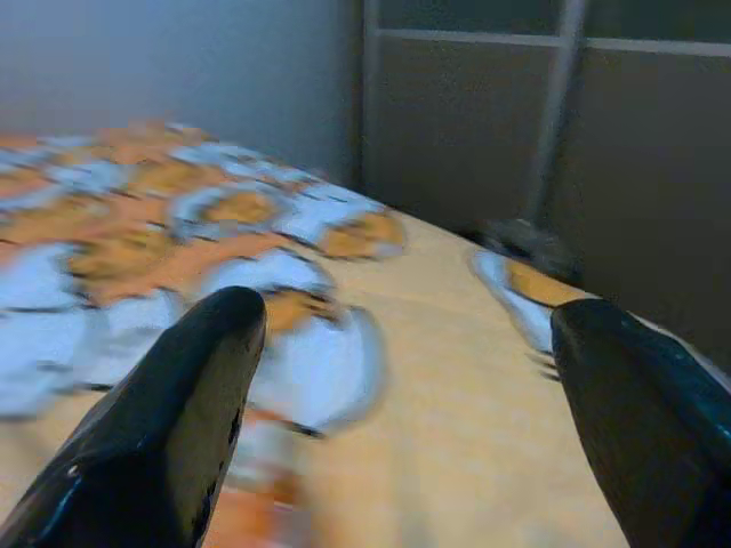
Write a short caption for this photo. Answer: A blurry view between two dark gripper fingers shows a tan surface partly covered by orange, white and pale blue patterned material.
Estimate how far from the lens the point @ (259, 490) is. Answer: 240 millimeters.
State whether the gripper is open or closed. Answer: The gripper is open, with a wide gap between its two fingers.
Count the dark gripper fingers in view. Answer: There are two dark gripper fingers in view.
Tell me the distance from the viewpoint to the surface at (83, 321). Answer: 406 millimeters.
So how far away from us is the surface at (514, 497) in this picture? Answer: 283 millimeters.
